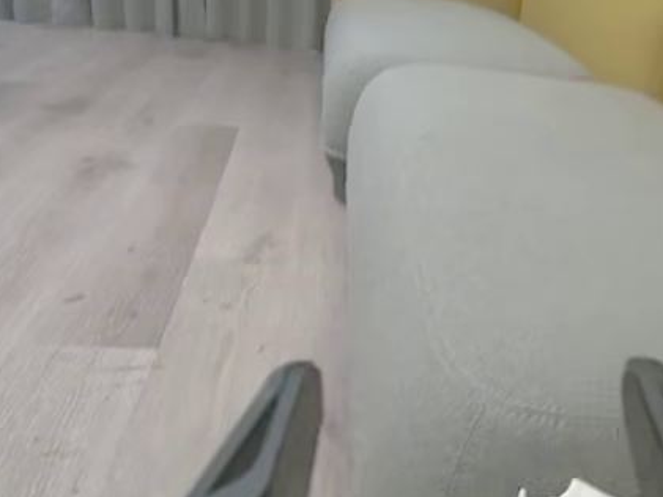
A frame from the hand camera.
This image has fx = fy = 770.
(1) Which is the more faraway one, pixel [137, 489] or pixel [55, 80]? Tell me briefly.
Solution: Of pixel [137, 489] and pixel [55, 80], the more distant from the viewpoint is pixel [55, 80].
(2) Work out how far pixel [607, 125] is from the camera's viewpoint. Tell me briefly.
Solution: Along the camera's viewing axis, pixel [607, 125] is 3.3 feet out.
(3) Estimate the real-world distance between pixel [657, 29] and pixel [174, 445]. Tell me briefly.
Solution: The 3D distance between pixel [657, 29] and pixel [174, 445] comes to 3.9 feet.
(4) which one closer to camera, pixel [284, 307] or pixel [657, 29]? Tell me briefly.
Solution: Out of pixel [284, 307] and pixel [657, 29], closest to the camera is pixel [284, 307].
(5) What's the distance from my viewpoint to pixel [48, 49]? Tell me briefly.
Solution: Relative to the camera, pixel [48, 49] sits at a depth of 9.7 feet.
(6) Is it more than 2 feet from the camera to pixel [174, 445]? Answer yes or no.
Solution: yes
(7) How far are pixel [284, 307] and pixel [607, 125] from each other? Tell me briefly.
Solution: Taking depth into account, pixel [284, 307] and pixel [607, 125] are 1.9 feet apart.
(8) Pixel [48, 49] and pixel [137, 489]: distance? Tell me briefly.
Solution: The estimated distance from pixel [137, 489] to pixel [48, 49] is 7.9 feet.
